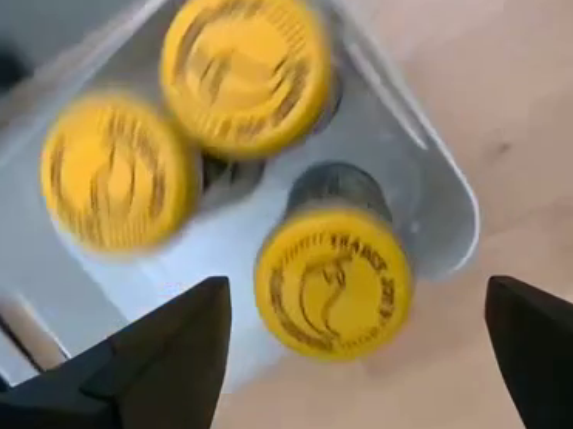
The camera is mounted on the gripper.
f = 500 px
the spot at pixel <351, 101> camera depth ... 9.6 inches.
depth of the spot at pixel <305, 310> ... 5.9 inches.
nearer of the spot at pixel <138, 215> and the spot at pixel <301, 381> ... The spot at pixel <138, 215>.
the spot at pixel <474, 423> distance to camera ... 10.7 inches.
